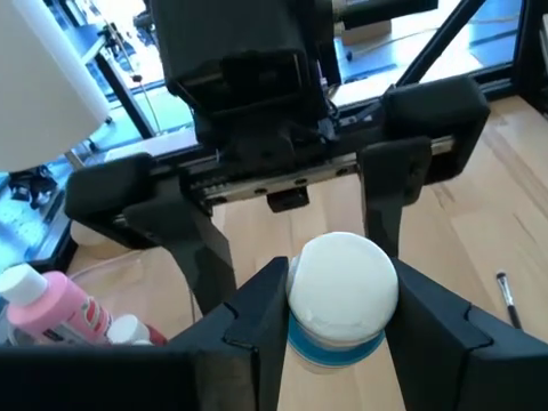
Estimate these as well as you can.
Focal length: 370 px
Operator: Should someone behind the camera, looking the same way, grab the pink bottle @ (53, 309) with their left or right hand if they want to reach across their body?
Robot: Right.
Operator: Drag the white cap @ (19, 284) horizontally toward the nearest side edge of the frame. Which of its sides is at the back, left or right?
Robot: Right.
